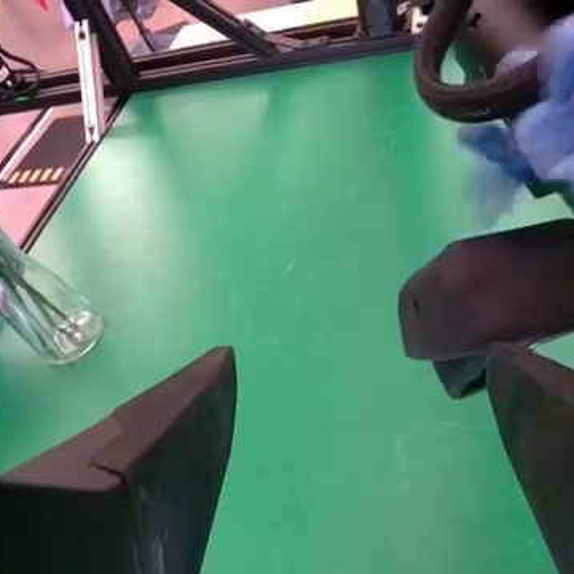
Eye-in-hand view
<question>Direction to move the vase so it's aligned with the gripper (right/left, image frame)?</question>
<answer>right</answer>
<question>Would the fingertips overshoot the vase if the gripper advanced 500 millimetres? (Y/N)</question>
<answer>Y</answer>
